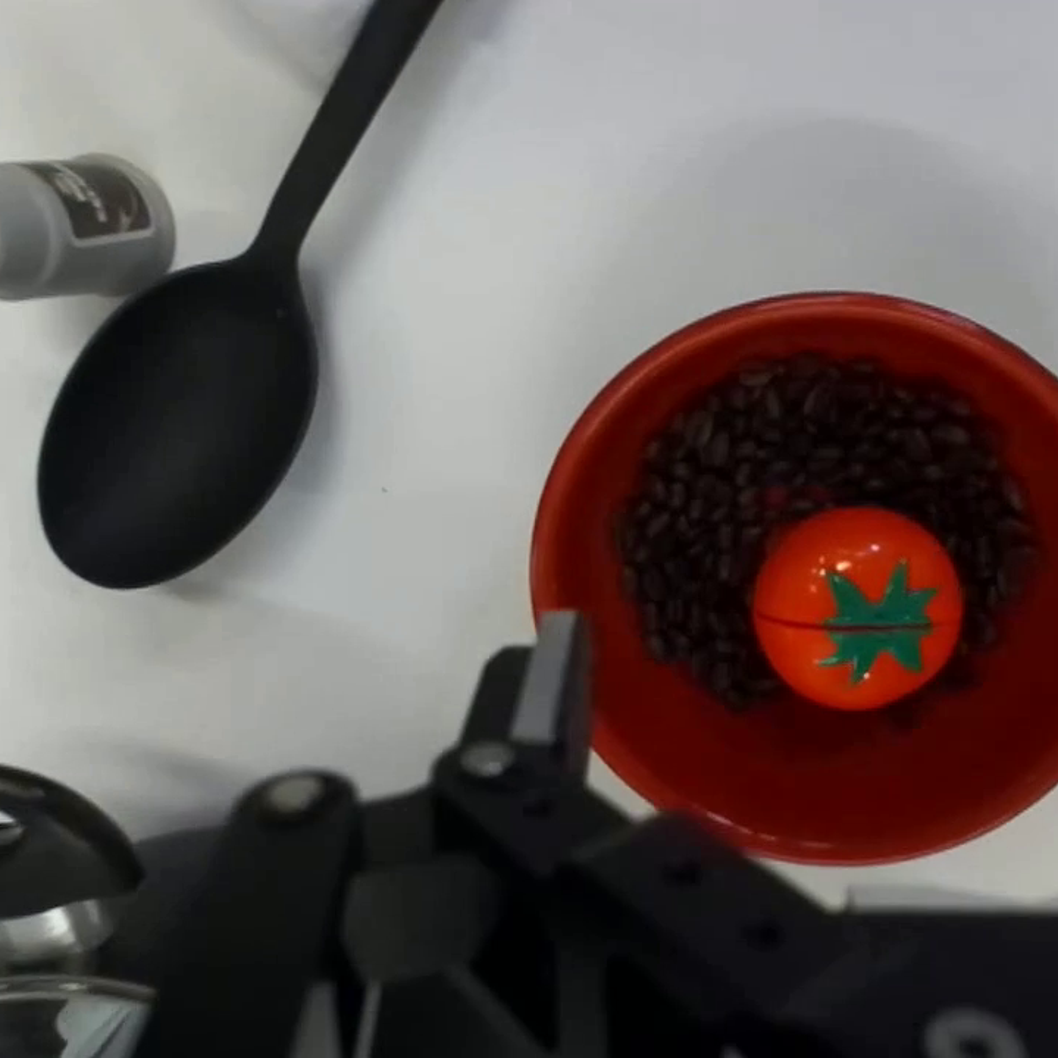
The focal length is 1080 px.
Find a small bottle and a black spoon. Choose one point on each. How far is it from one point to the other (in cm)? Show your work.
Small bottle: at (74, 222), depth ≈ 31.5 cm
Black spoon: at (178, 418), depth ≈ 34.3 cm
Offset in the image plane ≈ 5.7 cm
Depth offset = 34.3 - 31.5 = 2.8 cm
Straight-line distance = sqrt(offset in the image plane^2 + depth offset^2) = sqrt(5.7^2 + 2.8^2) = 6.4 cm
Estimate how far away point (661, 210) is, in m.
0.325
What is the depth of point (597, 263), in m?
0.332
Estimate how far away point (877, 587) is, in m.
0.291
